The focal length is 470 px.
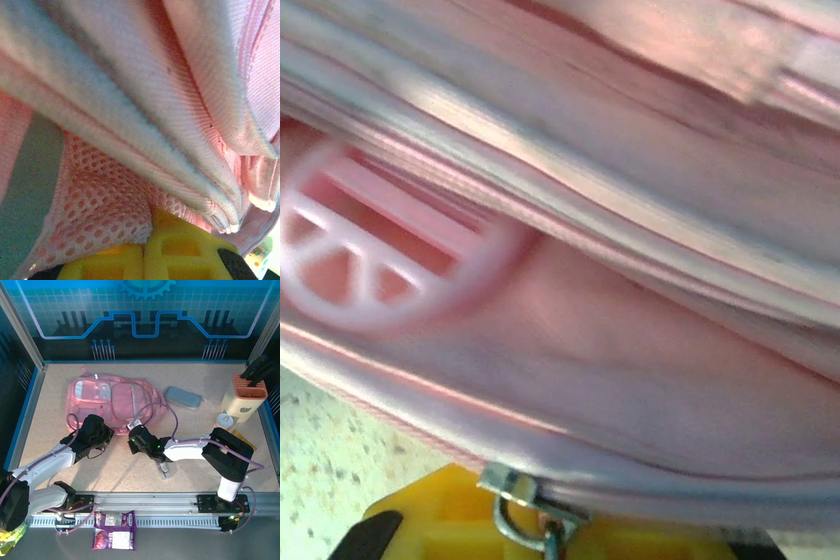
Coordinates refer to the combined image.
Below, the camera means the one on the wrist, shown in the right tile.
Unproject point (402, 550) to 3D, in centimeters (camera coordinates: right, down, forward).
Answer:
(-1.9, 3.2, 5.4)

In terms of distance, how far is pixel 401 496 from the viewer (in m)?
0.07

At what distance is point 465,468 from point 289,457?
97mm

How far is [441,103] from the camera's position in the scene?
0.09 metres

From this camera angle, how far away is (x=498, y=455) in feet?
0.23

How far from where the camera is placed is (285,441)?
0.14 m

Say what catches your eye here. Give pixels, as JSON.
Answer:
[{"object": "round pink badge", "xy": [368, 253]}]

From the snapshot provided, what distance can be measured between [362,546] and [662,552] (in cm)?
3.7

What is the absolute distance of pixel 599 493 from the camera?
0.226 ft

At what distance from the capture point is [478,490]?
7.1cm

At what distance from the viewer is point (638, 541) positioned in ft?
0.19

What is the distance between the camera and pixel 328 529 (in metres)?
0.13

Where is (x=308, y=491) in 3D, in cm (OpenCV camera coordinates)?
(-7.4, 6.3, 13.4)
